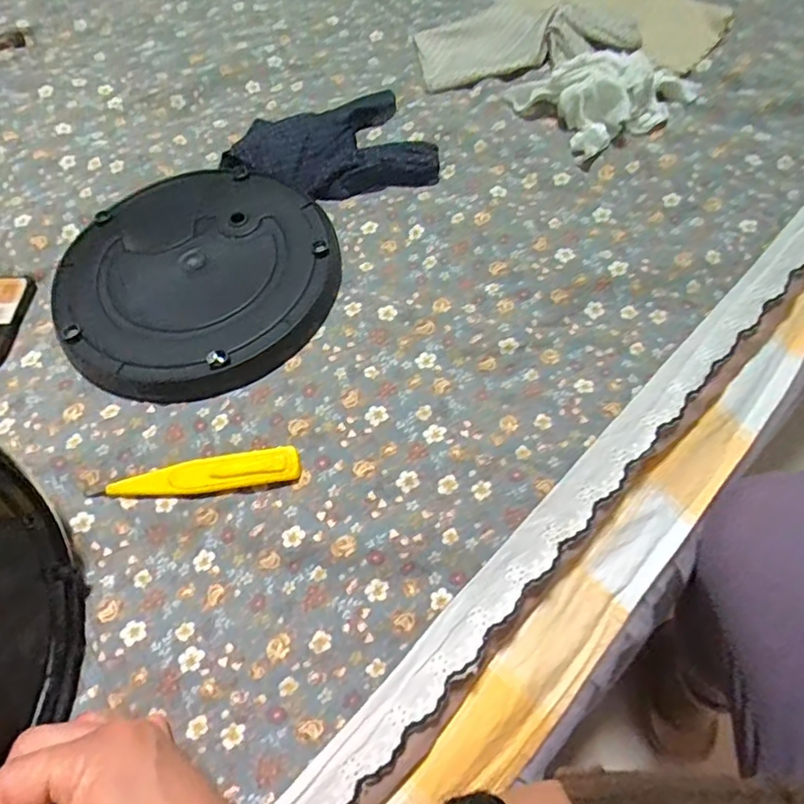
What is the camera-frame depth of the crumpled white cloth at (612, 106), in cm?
45.2
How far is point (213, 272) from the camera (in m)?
0.39
